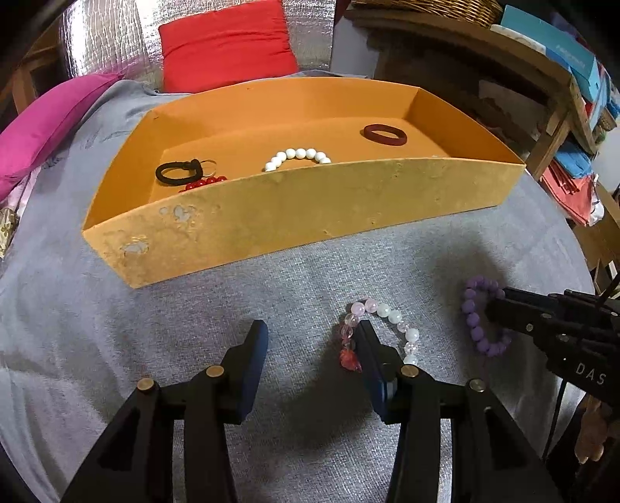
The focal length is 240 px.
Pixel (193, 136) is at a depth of 233 millimetres.
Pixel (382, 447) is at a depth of 91 millimetres.
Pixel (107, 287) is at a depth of 135 millimetres.
